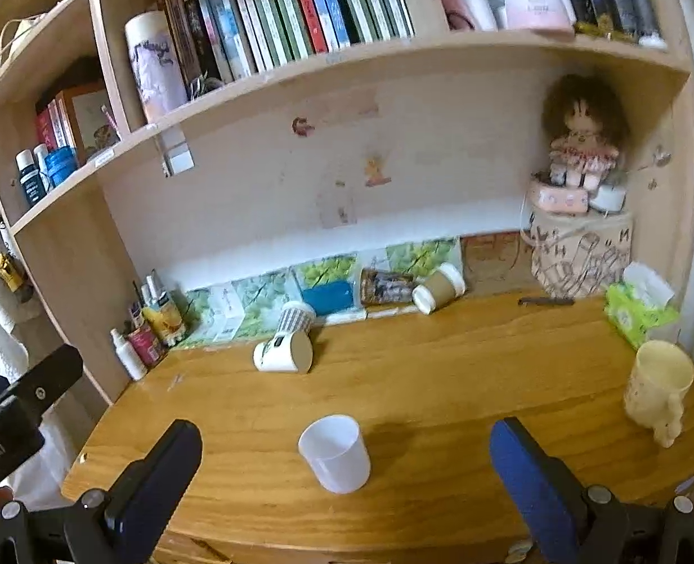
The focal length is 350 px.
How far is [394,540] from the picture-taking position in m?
0.29

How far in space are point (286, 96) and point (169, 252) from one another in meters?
0.45

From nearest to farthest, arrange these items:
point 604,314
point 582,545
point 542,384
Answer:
1. point 582,545
2. point 542,384
3. point 604,314

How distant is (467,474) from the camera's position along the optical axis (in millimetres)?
340

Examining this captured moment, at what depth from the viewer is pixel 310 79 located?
1.868 feet

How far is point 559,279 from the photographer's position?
0.56 m

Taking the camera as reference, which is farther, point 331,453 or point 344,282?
point 344,282

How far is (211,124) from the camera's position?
24.43 inches

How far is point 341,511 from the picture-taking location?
0.34m

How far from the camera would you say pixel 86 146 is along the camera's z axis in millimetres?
518

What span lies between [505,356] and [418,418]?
0.18 metres

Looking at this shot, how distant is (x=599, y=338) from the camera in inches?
18.25

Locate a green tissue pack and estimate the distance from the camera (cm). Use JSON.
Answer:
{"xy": [637, 313], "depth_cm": 39.8}

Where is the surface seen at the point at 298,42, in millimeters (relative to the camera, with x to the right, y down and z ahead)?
(-68, -348, 412)

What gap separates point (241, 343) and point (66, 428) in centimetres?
48.2

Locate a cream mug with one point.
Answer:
(658, 392)

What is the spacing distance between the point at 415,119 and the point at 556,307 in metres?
0.44

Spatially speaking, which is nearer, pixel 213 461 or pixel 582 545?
pixel 582 545

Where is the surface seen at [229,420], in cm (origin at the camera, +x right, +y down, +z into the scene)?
(-19.4, 22.4, 51.4)

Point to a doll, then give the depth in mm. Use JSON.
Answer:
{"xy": [583, 149], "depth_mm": 476}
